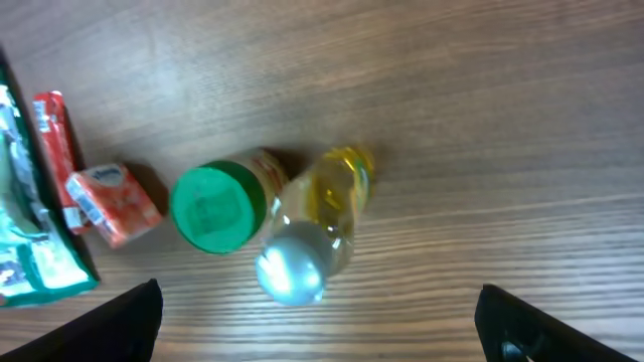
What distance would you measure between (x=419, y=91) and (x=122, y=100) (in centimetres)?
28.1

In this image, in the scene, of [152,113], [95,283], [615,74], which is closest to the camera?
[615,74]

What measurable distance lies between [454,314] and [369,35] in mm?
253

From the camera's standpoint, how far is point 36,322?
0.43m

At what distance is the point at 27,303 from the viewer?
395 mm

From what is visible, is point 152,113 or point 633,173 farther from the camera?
point 152,113

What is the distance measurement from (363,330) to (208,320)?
0.569 feet

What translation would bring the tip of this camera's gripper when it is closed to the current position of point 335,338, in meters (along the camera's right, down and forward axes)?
(0.018, 0.127, 0.237)

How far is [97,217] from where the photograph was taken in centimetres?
29.5

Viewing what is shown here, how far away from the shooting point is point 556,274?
0.27m

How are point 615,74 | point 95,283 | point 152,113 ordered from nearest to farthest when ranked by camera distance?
point 615,74 → point 152,113 → point 95,283

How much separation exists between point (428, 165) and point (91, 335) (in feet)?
0.81

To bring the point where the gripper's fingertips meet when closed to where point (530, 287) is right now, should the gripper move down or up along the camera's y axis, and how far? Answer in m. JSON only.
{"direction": "down", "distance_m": 0.056}

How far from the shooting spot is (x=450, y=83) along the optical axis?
25.0 centimetres

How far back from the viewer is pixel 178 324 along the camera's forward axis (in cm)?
37.7

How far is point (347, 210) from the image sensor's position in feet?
0.57

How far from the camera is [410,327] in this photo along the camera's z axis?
309mm

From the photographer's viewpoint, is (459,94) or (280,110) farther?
(280,110)

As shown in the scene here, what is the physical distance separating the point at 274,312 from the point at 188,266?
10.4cm

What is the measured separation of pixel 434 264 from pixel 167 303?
0.972ft

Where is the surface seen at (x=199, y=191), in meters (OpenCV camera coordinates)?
(-0.083, 0.008, 0.228)

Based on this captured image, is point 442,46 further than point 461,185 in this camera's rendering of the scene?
No

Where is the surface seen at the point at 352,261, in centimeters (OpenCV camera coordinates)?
(3.2, 7.7, 30.5)

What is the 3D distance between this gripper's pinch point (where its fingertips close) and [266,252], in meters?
0.04

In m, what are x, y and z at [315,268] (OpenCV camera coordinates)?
(-0.001, 0.036, 0.131)

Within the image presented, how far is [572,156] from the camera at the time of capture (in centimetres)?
24.3

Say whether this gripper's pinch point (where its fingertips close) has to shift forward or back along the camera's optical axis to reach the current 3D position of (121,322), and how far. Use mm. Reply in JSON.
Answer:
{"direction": "back", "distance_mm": 19}
